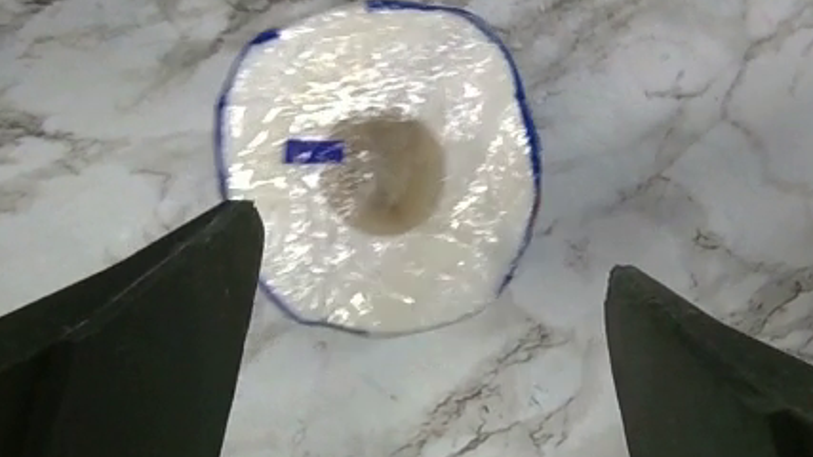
[request] Measuring how far the white roll is from the marble, with the tape's end hooked on the marble, which way does the tape run across the photo: right or left?
[reply] left
[request] Once the picture is given a quarter turn to the left, is the marble positioned higher or lower than the white roll?
[reply] higher
[request] Reading the image line by line, starting at the top like a page of text, which of the white roll or the marble comes later?
[reply] the white roll
